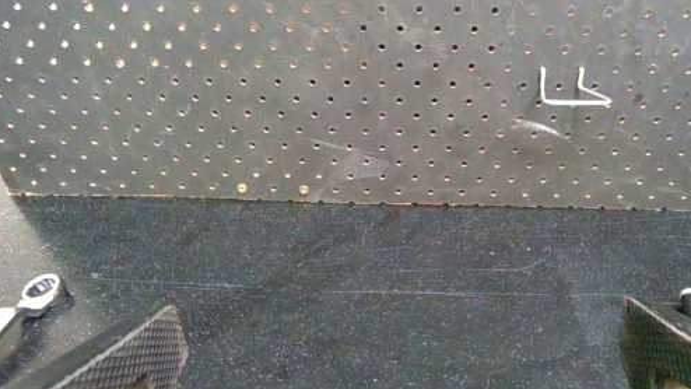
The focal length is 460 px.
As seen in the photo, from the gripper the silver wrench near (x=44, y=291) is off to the left.
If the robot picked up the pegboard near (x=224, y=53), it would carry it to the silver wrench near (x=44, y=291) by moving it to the left in the frame.
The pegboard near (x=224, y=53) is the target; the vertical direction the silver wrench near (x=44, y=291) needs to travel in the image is up.
